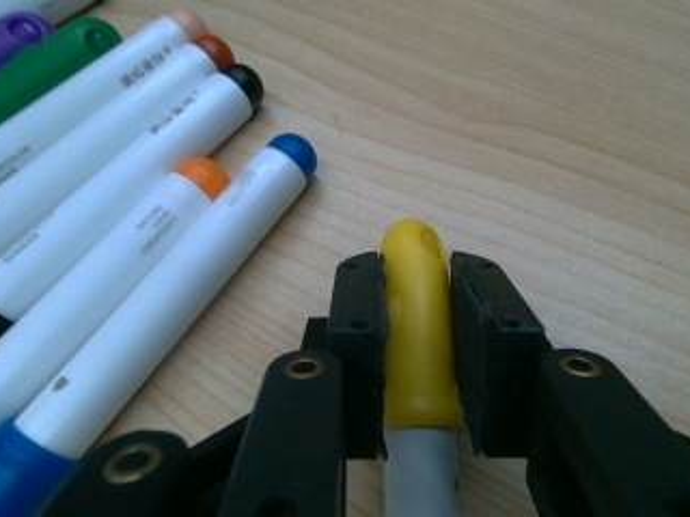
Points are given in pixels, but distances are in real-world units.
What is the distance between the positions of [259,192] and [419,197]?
0.044m

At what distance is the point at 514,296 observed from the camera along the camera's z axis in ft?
0.251

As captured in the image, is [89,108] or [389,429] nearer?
[389,429]

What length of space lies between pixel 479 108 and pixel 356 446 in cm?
11.3

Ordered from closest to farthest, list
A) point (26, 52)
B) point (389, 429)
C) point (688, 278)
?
point (389, 429) → point (688, 278) → point (26, 52)

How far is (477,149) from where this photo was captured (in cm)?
13.9

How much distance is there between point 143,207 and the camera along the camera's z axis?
0.116 meters

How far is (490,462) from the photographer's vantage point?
91 mm

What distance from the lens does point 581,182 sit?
0.132 m

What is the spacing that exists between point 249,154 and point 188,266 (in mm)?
45

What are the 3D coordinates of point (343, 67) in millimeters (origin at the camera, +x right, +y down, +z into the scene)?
(0, -63, 155)

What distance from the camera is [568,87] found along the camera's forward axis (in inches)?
5.82

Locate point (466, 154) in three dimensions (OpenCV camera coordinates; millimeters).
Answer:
(37, -31, 138)

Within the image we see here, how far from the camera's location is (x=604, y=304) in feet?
0.380

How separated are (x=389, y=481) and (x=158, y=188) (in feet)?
0.285

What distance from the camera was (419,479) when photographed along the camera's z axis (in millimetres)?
78

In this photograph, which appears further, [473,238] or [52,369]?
[473,238]

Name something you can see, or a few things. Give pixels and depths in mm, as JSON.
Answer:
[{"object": "markers", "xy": [126, 238], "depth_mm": 113}]
